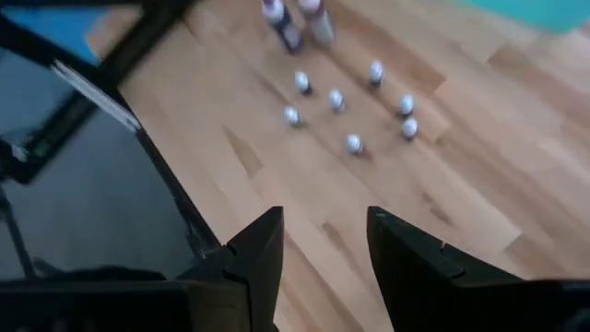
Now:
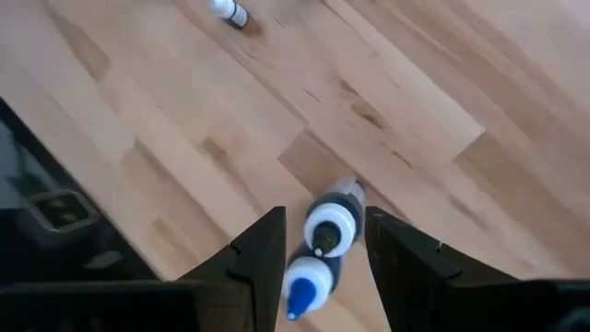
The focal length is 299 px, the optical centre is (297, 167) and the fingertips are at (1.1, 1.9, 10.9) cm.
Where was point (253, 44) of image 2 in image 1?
[365, 164]
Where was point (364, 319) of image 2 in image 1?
out of view
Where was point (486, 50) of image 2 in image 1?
[519, 183]
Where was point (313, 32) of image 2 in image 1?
[406, 162]
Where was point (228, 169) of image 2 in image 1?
[341, 246]
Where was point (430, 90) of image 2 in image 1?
[482, 204]
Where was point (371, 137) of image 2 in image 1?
[443, 231]
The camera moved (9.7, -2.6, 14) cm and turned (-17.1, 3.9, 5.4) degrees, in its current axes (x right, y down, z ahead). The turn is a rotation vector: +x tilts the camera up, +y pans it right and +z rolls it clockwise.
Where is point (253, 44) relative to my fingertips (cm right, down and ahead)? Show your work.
In image 1: (365, 164)
Lens distortion: small
Corrected for the turn = (365, 164) rotated by (17.1, -3.9, -5.4) degrees = (342, 67)
Shift in x = 342 - 253 = 89 px
Pixels from centre = 342 - 297 = 45 px
Depth = (focal length × move right - pixels from centre × move ahead) / shift = (299 × 9.7 - 45 × 14) / 89 = (2900.3 - 630) / 89 = 2270.3 / 89 = 25.5 cm
Right of the camera = (x - centre x) × depth / focal length = (253 - 297) × 25.5 / 299 = -3.8 cm
Down from the camera = (y - centre y) × depth / focal length = (44 - 167) × 25.5 / 299 = -10.5 cm
Offset = (right, down, depth) - fingertips = (-3.8, -10.5, 25.5) - (1.1, 1.9, 10.9) = (-4.9, -12.4, 14.6) cm
Is that point where the fingertips would close? no
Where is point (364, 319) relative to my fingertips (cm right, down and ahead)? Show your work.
In image 1: out of view, so can't triangulate
Estimated depth ≈ 25.7 cm
Right of the camera = (x - centre x) × depth / focal length = (364 - 297) × 25.7 / 299 = 5.8 cm
Down from the camera = (y - centre y) × depth / focal length = (319 - 167) × 25.7 / 299 = 13.1 cm
Offset = (right, down, depth) - fingertips = (5.8, 13.1, 25.7) - (1.1, 1.9, 10.9) = (4.7, 11.2, 14.8) cm
Is that point where the fingertips would close? no
